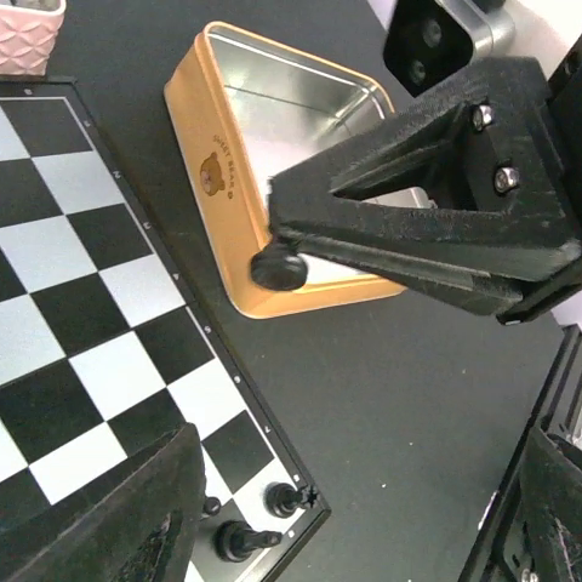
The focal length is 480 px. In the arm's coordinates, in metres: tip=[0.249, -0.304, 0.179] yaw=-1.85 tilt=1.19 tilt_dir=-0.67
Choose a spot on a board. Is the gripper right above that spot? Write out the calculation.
Board: at (97, 351)
Spot straight below the gripper: (107, 530)
Error right in the image ≈ -0.025 m
Error up in the image ≈ 0.071 m
Image right, in the arm's axes = (cos(yaw), sin(yaw)) = (cos(-1.85), sin(-1.85)) = (-0.276, -0.961)
Image up, in the arm's axes = (-sin(yaw), cos(yaw)) = (0.961, -0.276)
Move = error right * image right + error up * image up = -0.025 * (-0.276, -0.961) + 0.071 * (0.961, -0.276) = (0.075, 0.004) m
New position = tip + move = (0.249, -0.304) + (0.075, 0.004) = (0.324, -0.300) m
Length of the move = sqrt(0.075^2 + 0.004^2) = 0.075 m
Lined up (within 0.02 m)? 0.075 >= 0.02, so no
